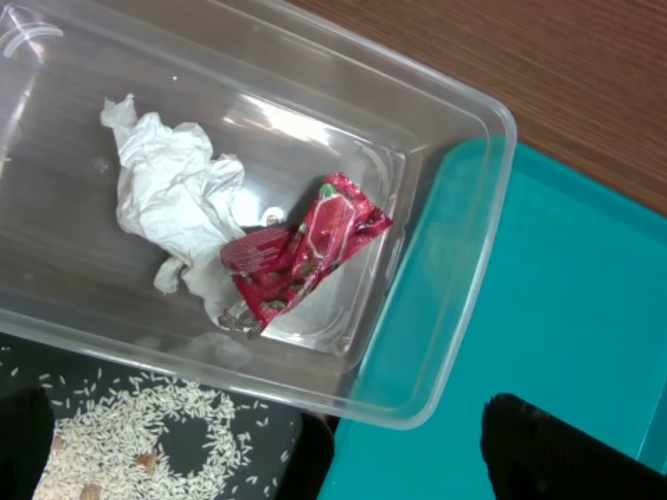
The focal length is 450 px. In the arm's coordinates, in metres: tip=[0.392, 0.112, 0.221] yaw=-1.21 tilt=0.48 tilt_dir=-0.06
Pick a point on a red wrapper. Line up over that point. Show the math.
Red wrapper: pixel (282, 259)
Spot straight below the gripper: (204, 297)
Error right in the picture ≈ 0.048 m
Error up in the picture ≈ 0.026 m
Picture right, in the arm's axes = (cos(yaw), sin(yaw)) = (cos(-1.21), sin(-1.21)) = (0.353, -0.936)
Picture up, in the arm's axes = (-sin(yaw), cos(yaw)) = (0.936, 0.353)
Move = error right · picture right + error up · picture up = 0.048 · (0.353, -0.936) + 0.026 · (0.936, 0.353) = (0.041, -0.036) m
New position = tip + move = (0.392, 0.112) + (0.041, -0.036) = (0.433, 0.076) m
Length of the move = √(0.041² + (-0.036)²) = 0.055 m
Already lined up (within 0.02 m)? 0.055 ≥ 0.02, so no
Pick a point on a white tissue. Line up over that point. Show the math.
White tissue: pixel (177, 186)
Spot straight below the gripper: (204, 297)
Error right in the picture ≈ -0.018 m
Error up in the picture ≈ 0.068 m
Picture right, in the arm's axes = (cos(yaw), sin(yaw)) = (cos(-1.21), sin(-1.21)) = (0.353, -0.936)
Picture up, in the arm's axes = (-sin(yaw), cos(yaw)) = (0.936, 0.353)
Move = error right · picture right + error up · picture up = -0.018 · (0.353, -0.936) + 0.068 · (0.936, 0.353) = (0.057, 0.041) m
New position = tip + move = (0.392, 0.112) + (0.057, 0.041) = (0.449, 0.153) m
Length of the move = √(0.057² + 0.041²) = 0.070 m
Already lined up (within 0.02 m)? 0.070 ≥ 0.02, so no
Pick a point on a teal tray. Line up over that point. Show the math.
Teal tray: pixel (588, 339)
Spot straight below the gripper: (204, 297)
Error right in the picture ≈ 0.328 m
Error up in the picture ≈ -0.045 m
Picture right, in the arm's axes = (cos(yaw), sin(yaw)) = (cos(-1.21), sin(-1.21)) = (0.353, -0.936)
Picture up, in the arm's axes = (-sin(yaw), cos(yaw)) = (0.936, 0.353)
Move = error right · picture right + error up · picture up = 0.328 · (0.353, -0.936) + (-0.045) · (0.936, 0.353) = (0.074, -0.323) m
New position = tip + move = (0.392, 0.112) + (0.074, -0.323) = (0.466, -0.211) m
Length of the move = √(0.074² + (-0.323)²) = 0.331 m
Already lined up (within 0.02 m)? 0.331 ≥ 0.02, so no
